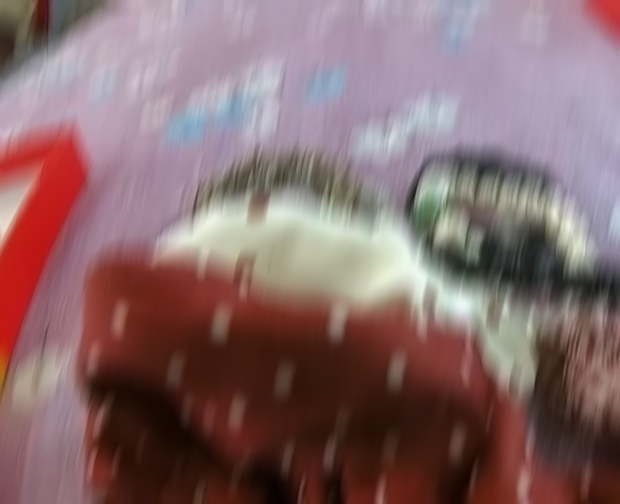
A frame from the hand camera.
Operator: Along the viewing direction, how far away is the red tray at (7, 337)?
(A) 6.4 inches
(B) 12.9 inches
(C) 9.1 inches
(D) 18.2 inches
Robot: (A) 6.4 inches
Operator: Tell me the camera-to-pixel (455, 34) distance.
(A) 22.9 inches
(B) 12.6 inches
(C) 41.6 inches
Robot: (B) 12.6 inches
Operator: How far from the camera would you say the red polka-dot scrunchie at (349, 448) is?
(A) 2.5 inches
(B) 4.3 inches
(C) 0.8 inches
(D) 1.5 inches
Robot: (A) 2.5 inches
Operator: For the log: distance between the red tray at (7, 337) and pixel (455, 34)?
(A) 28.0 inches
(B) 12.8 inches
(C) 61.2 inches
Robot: (B) 12.8 inches
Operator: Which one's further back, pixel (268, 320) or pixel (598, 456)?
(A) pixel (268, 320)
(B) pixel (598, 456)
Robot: (B) pixel (598, 456)
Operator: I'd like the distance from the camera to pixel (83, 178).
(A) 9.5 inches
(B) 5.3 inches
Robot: (A) 9.5 inches
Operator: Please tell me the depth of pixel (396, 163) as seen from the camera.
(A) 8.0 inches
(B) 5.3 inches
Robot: (A) 8.0 inches
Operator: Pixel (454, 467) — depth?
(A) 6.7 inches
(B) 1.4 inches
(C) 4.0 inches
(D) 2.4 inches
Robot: (D) 2.4 inches
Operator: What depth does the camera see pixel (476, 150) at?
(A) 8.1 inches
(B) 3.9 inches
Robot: (A) 8.1 inches
